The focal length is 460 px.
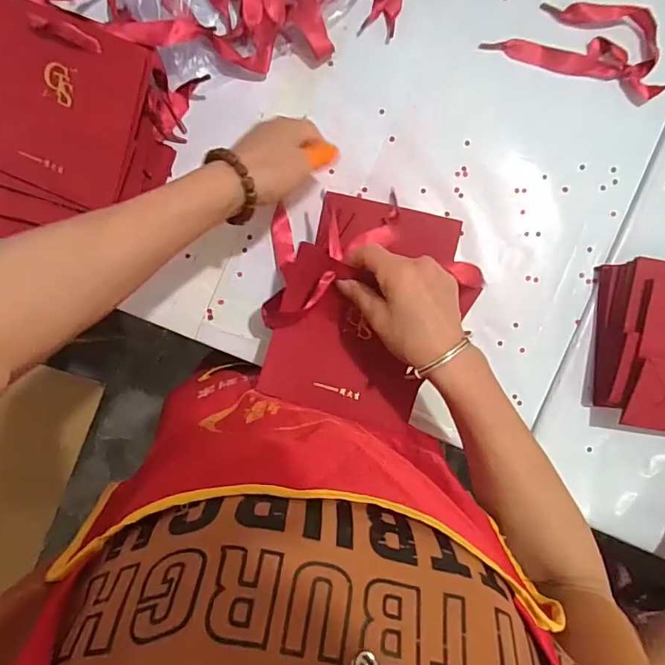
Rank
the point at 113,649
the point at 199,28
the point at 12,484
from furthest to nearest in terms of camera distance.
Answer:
the point at 12,484 → the point at 199,28 → the point at 113,649

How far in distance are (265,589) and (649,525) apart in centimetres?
47.8

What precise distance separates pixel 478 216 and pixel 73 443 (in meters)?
0.677

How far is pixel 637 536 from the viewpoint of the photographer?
460mm

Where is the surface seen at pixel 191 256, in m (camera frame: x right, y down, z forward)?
(-0.138, -0.074, 0.462)

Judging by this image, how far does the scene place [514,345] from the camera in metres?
0.461

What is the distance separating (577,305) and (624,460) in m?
0.167

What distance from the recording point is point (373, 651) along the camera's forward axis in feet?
0.520

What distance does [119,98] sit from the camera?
0.392 meters

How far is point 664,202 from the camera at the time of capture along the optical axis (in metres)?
0.453

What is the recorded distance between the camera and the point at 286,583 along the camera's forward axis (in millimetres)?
166

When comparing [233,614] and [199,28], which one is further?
[199,28]

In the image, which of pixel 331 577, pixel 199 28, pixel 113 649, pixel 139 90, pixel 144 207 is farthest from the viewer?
pixel 199 28

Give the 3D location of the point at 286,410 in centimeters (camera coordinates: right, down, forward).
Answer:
(-3.5, 6.1, 35.7)

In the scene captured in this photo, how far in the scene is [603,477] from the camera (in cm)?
45.9

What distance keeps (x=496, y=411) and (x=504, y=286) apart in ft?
0.584

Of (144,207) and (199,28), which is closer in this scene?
(144,207)

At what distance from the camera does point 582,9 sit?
445 millimetres

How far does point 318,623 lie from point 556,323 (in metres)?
0.396

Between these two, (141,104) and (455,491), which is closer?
(455,491)

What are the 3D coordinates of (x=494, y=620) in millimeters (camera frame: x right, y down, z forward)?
(64, 113, 176)

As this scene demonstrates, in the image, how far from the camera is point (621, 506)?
45.5 cm

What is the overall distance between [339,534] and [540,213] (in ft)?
1.307
